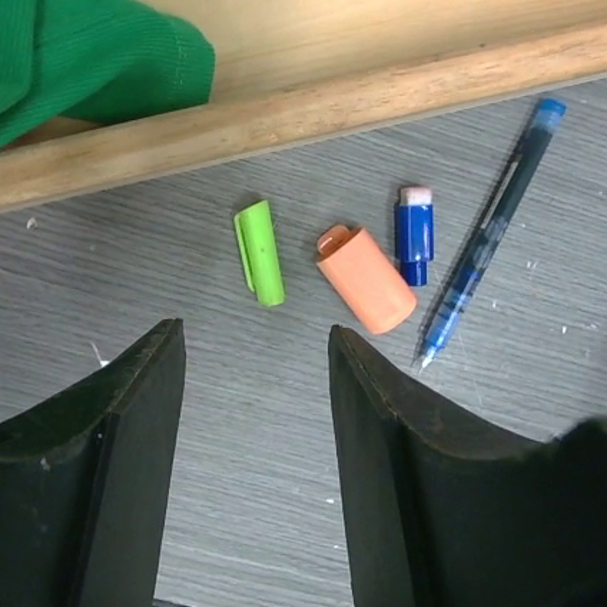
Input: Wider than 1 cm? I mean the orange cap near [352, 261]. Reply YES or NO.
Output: YES
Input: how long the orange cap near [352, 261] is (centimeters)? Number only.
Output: 4.6
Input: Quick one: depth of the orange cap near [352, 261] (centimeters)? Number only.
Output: 21.7
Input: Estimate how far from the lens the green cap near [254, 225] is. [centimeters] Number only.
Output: 22.0
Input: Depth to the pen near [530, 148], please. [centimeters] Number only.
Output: 22.5
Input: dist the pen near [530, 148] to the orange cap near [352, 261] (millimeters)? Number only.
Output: 87
